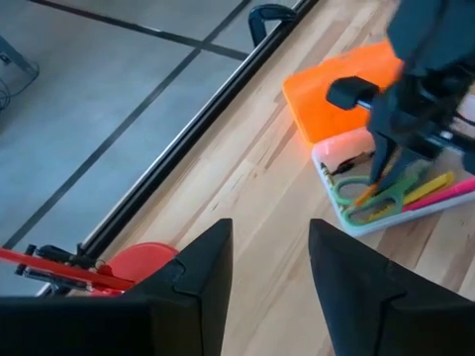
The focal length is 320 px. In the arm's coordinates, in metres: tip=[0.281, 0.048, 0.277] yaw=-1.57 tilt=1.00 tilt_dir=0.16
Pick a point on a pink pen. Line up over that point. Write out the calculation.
Pink pen: pixel (462, 188)
Going straight down, the gripper lands at: (320, 355)
Offset right in the image ~ 0.184 m
Offset up in the image ~ 0.160 m
Image right, in the arm's axes = (cos(yaw), sin(yaw)) = (cos(-1.57), sin(-1.57)) = (0.001, -1.000)
Image up, in the arm's axes = (-sin(yaw), cos(yaw)) = (1.000, 0.001)
Move = offset right * image right + offset up * image up = 0.184 * (0.001, -1.000) + 0.160 * (1.000, 0.001) = (0.160, -0.184) m
Target = tip + move = (0.281, 0.048) + (0.160, -0.184) = (0.441, -0.136) m
Length of the move = sqrt(0.160**2 + (-0.184)**2) = 0.244 m
Lined up already (within 0.02 m)? 0.244 >= 0.02, so no
